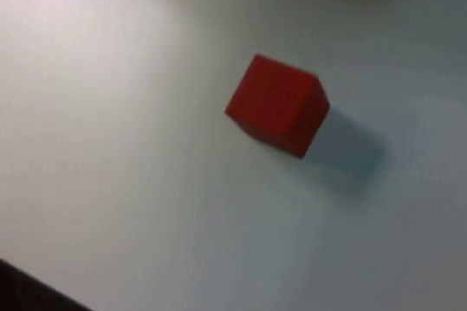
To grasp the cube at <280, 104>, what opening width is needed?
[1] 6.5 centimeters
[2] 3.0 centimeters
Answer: 1
